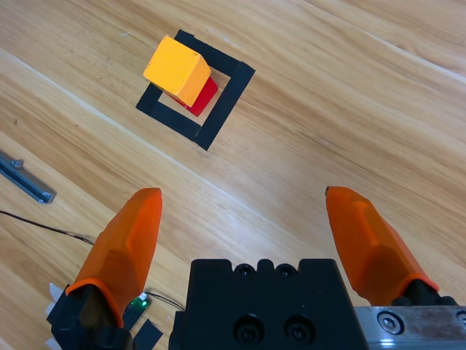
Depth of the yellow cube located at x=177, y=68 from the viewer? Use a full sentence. The distance from the camera to the yellow cube located at x=177, y=68 comes out to 24.0 cm.
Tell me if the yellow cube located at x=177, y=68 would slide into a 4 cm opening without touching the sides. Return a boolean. False
